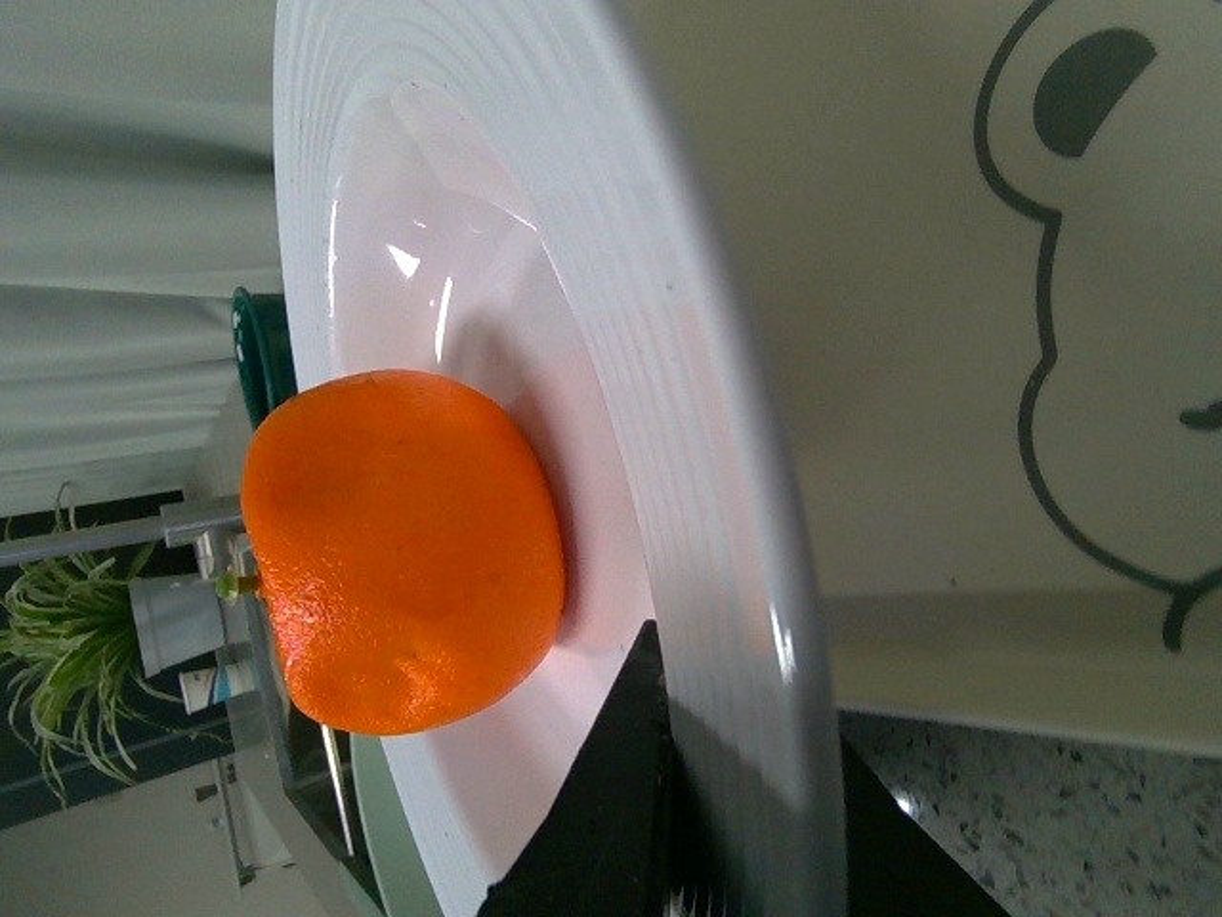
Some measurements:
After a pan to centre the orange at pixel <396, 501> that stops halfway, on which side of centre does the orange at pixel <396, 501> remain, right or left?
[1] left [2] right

[1] left

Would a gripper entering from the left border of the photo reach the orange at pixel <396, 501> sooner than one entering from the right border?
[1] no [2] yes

[2] yes

